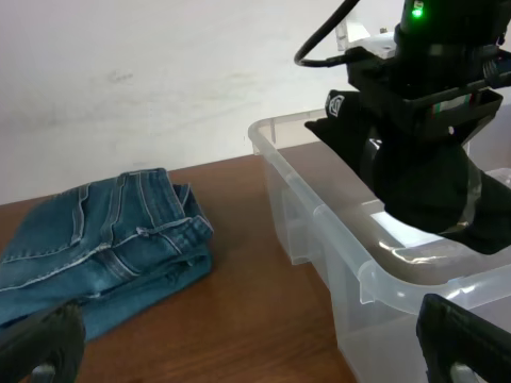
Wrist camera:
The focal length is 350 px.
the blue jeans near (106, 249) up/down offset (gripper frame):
down 111 millimeters
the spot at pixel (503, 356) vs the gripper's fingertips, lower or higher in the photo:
lower
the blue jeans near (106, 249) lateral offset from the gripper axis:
left 132 millimeters
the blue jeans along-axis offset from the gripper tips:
186 millimeters
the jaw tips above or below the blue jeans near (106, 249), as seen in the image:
below
